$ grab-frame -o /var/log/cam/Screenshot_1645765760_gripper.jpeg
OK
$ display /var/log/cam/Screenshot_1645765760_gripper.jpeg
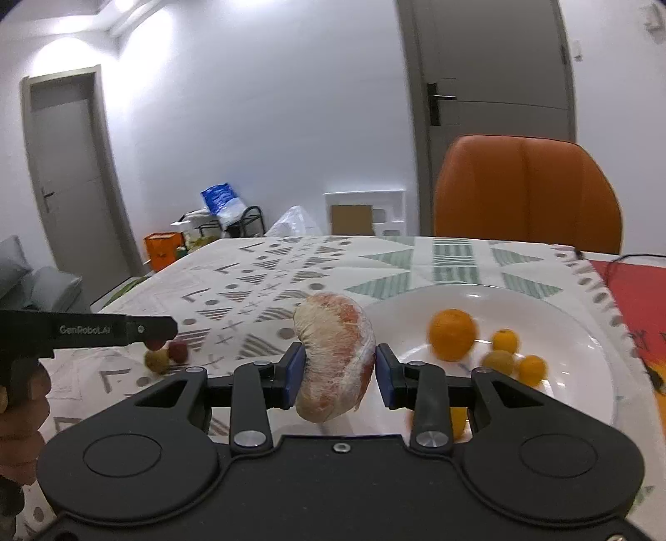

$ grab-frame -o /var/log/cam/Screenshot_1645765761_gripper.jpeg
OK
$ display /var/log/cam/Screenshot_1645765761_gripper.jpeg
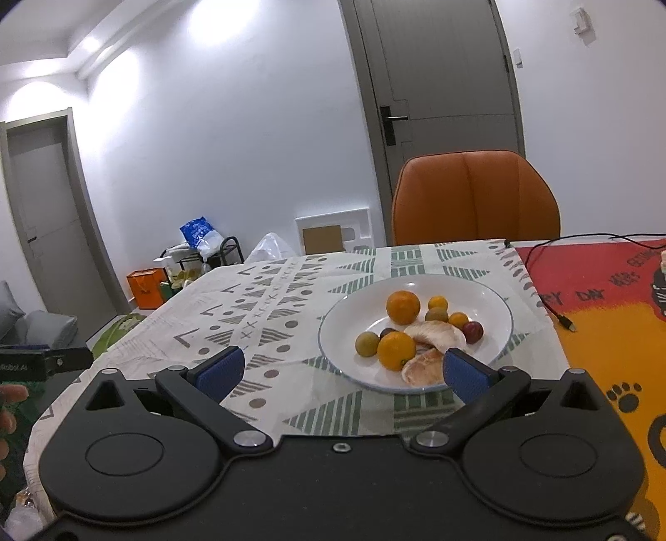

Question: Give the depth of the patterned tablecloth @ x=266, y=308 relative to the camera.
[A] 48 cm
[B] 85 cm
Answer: [A]

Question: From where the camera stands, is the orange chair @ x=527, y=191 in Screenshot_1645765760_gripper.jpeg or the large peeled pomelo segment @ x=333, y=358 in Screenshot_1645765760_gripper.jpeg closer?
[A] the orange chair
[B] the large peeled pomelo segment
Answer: [B]

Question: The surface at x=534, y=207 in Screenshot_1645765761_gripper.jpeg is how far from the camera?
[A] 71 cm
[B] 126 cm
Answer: [A]

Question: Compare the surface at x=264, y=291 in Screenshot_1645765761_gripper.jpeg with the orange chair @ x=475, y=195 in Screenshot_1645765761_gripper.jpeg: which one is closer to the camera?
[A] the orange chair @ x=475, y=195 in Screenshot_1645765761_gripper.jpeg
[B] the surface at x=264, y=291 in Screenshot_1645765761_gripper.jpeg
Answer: [B]

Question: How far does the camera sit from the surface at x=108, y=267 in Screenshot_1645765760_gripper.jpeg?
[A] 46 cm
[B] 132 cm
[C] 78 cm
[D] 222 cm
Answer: [D]

